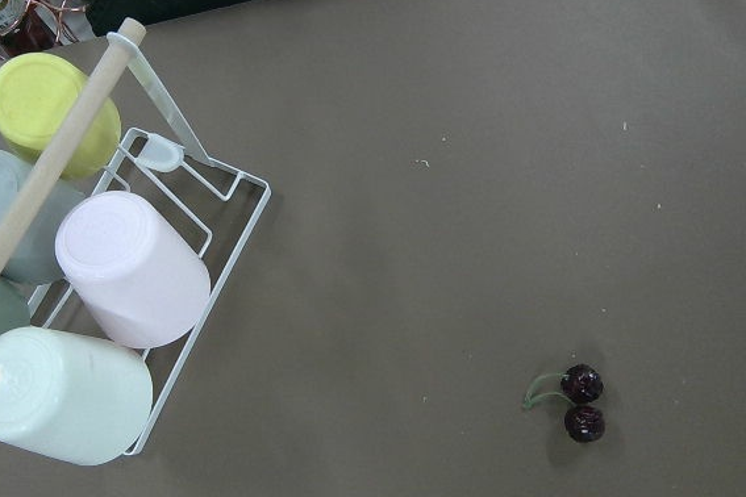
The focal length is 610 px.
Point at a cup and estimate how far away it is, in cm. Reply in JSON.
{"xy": [138, 279], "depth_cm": 32.6}
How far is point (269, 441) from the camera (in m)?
0.440
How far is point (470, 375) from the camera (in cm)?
44.5
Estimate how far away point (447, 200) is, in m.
0.486
